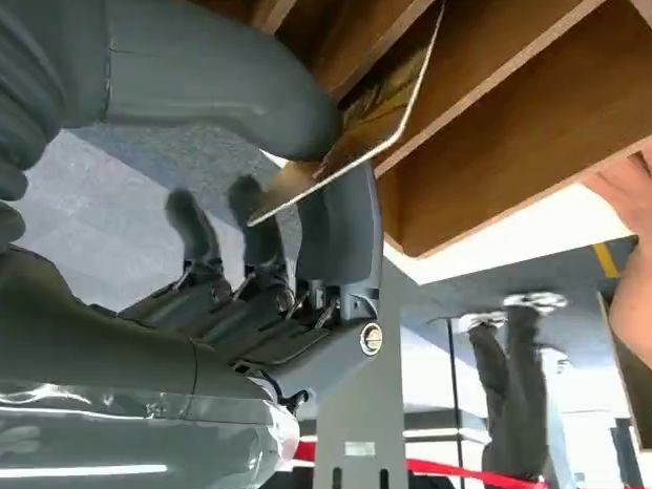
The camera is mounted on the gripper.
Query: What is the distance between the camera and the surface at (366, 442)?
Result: around 0.98 m
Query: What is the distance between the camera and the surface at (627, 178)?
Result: around 0.27 m
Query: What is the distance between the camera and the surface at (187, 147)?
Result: around 1.40 m
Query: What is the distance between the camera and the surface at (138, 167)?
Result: around 1.50 m
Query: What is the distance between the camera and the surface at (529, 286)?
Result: around 2.32 m
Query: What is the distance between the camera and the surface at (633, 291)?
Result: around 0.43 m
